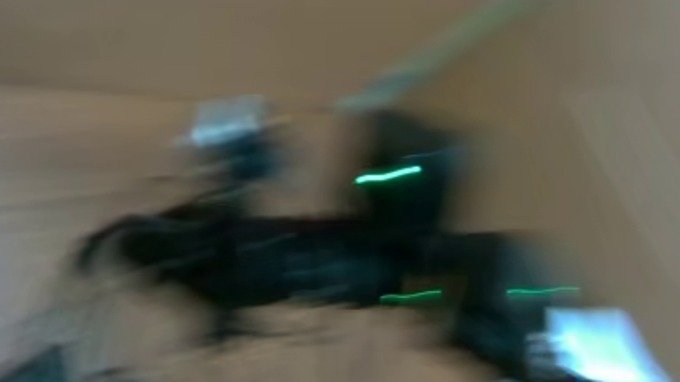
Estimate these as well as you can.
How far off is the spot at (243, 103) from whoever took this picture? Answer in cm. 86.4 cm
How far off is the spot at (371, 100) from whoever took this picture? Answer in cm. 107.9 cm
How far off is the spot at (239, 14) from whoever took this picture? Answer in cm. 68.2 cm
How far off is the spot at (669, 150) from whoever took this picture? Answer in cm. 92.2 cm
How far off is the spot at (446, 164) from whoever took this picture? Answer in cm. 30.2 cm
